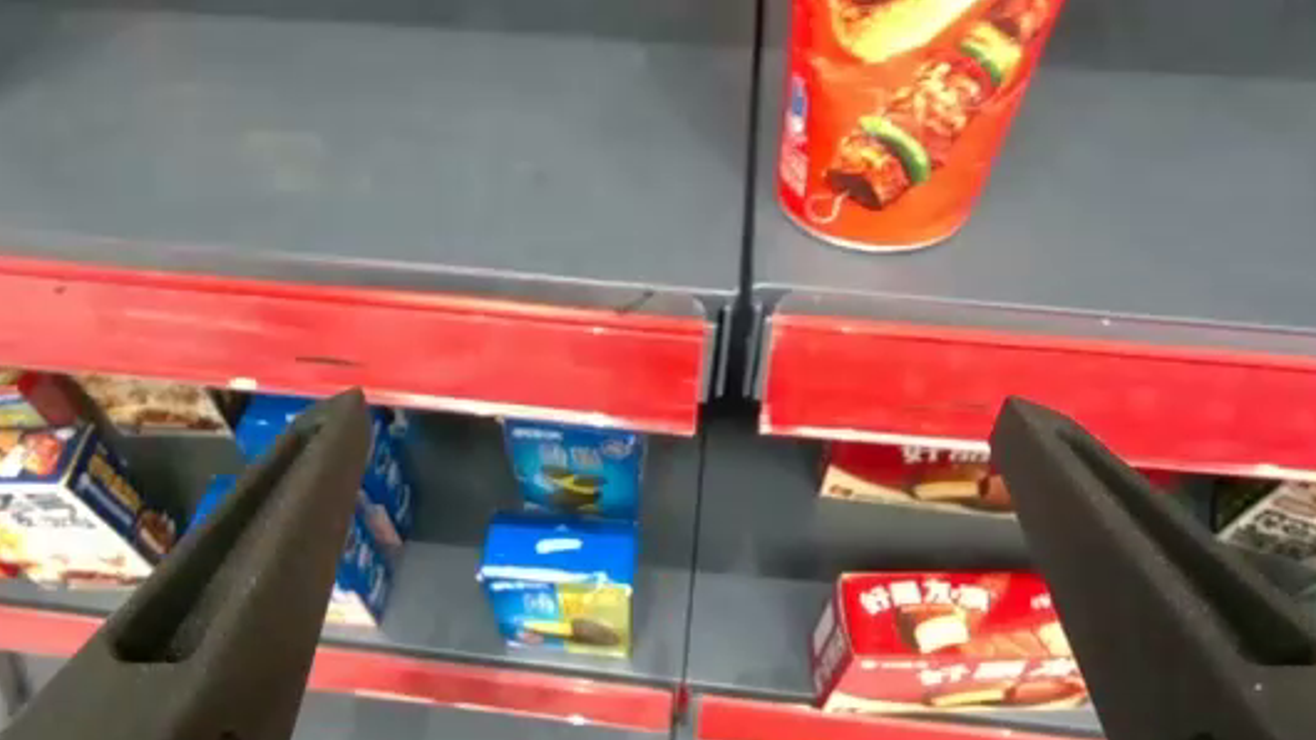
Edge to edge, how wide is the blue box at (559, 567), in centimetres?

9.5 centimetres

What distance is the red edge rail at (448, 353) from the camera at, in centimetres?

26.7 centimetres

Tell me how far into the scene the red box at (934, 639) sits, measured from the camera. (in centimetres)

48.5 centimetres

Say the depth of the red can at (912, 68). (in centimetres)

21.4 centimetres

